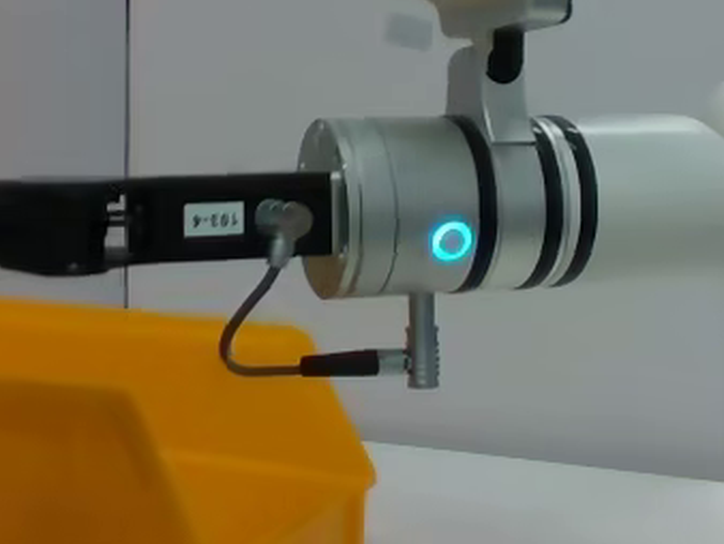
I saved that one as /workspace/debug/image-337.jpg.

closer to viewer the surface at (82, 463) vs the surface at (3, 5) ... the surface at (82, 463)
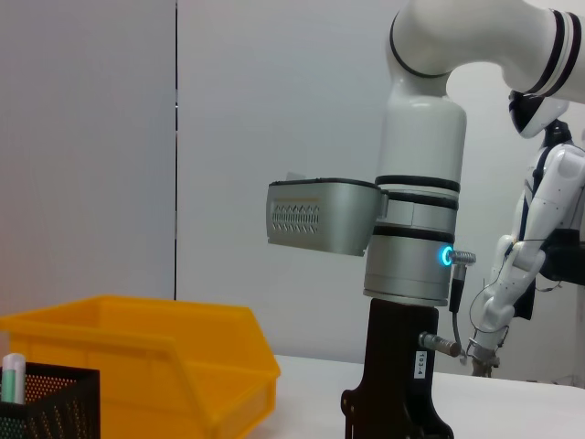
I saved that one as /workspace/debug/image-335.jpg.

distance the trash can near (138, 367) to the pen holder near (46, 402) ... 11.7cm
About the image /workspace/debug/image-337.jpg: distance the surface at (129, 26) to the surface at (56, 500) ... 48.8cm
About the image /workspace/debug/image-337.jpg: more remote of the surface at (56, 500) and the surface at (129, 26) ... the surface at (129, 26)
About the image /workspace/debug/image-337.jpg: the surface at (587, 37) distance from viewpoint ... 80.0cm
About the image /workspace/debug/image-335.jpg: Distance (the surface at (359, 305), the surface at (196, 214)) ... 29.2cm
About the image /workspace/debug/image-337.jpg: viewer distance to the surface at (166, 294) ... 89.2cm
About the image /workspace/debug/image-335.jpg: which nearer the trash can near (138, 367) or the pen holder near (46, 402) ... the pen holder
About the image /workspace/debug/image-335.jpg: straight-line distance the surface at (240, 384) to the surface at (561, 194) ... 159.3cm
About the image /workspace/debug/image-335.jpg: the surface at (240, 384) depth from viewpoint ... 55.1cm
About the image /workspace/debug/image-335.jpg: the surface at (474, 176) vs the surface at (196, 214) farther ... the surface at (474, 176)
